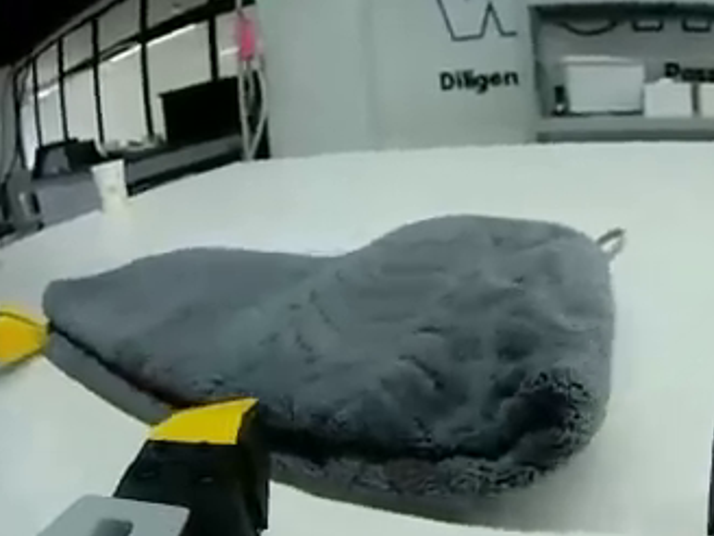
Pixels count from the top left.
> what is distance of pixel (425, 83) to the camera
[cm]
255.6
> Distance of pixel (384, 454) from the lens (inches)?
5.7
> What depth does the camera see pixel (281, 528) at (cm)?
14.4
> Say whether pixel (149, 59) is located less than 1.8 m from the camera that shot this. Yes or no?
no
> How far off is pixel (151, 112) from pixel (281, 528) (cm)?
500.8
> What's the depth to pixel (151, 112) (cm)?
433.9
